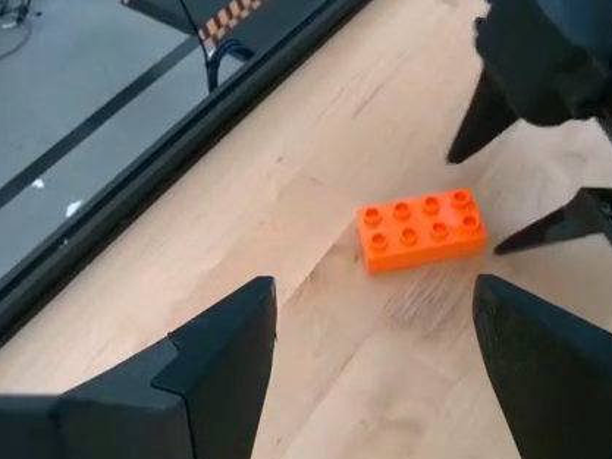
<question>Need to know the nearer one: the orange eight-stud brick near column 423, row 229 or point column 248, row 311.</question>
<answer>The closer one is point column 248, row 311.</answer>
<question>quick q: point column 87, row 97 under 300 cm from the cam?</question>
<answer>yes</answer>
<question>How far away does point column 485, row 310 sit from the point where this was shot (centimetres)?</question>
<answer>9.7 cm from the camera.</answer>
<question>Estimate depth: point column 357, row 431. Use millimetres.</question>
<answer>The depth is 219 mm.</answer>
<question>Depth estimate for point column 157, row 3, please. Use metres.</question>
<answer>That's 1.850 m.</answer>
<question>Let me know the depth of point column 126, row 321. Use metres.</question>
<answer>I'd estimate 0.264 m.</answer>
